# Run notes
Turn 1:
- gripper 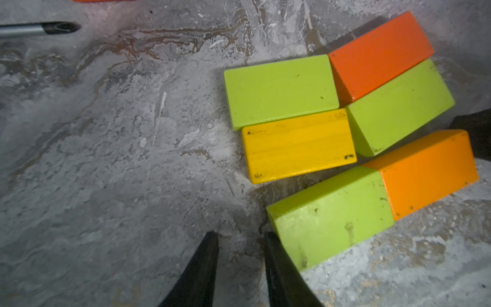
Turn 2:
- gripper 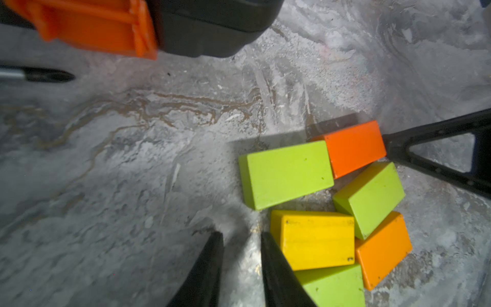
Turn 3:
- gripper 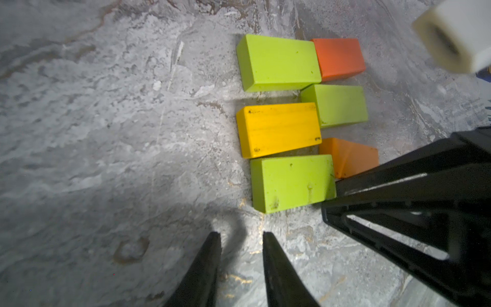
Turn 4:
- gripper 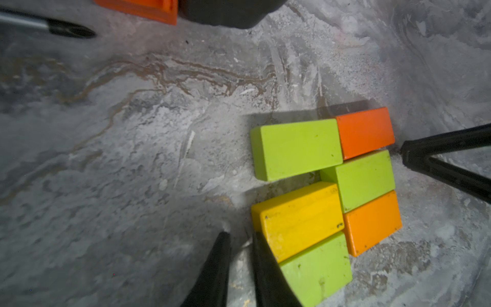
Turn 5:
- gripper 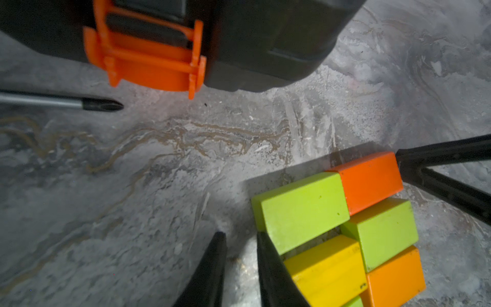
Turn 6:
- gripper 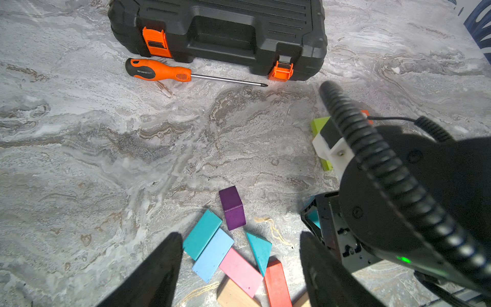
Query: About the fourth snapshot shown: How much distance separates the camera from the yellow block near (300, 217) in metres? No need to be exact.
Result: 0.10
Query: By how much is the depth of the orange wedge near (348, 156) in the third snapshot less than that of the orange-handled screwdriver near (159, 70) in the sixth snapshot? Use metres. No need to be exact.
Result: 0.18
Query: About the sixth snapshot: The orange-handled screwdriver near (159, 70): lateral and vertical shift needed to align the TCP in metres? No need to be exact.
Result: 0.15 left; 0.06 up
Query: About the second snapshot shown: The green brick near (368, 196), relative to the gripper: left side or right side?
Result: right
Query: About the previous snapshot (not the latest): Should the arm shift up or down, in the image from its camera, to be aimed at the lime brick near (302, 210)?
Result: up
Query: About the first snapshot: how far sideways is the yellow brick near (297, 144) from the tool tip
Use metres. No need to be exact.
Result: 0.03 right
